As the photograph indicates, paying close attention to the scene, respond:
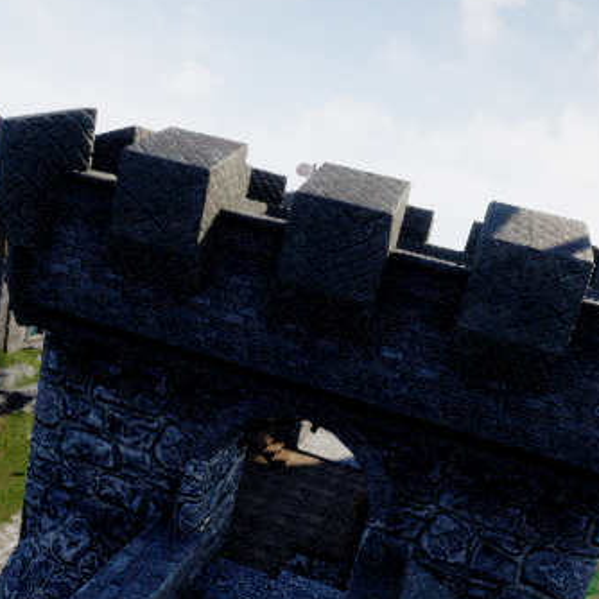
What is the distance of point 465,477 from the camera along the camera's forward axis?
846 centimetres

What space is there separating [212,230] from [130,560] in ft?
17.2

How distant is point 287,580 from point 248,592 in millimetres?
980

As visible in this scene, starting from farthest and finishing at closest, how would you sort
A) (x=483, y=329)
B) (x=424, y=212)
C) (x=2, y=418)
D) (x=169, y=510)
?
(x=2, y=418)
(x=424, y=212)
(x=169, y=510)
(x=483, y=329)

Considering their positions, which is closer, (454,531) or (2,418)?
(454,531)

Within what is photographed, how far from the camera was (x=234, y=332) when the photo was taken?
28.5 ft

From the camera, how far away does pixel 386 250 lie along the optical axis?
7.52 meters

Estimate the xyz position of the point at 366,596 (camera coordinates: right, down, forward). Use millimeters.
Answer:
(998, 4361, 8019)

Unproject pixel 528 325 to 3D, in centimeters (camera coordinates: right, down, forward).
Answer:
(288, 35, 707)

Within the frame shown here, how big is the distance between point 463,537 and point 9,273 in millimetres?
8274

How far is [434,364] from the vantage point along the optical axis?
7.94 meters

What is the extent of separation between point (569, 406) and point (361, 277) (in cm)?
332

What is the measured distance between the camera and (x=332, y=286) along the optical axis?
7.68m

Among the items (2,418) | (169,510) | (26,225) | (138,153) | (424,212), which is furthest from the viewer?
(2,418)

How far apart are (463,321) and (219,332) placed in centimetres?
363

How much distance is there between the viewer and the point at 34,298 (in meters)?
9.48

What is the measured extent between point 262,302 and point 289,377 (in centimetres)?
118

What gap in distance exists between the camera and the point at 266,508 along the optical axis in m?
13.8

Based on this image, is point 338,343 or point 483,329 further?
point 338,343

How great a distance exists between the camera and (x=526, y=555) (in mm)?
8325

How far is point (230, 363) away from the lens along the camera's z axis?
28.6 feet

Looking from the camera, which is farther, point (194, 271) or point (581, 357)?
point (194, 271)

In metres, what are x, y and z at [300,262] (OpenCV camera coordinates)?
(0.03, -0.46, 7.76)
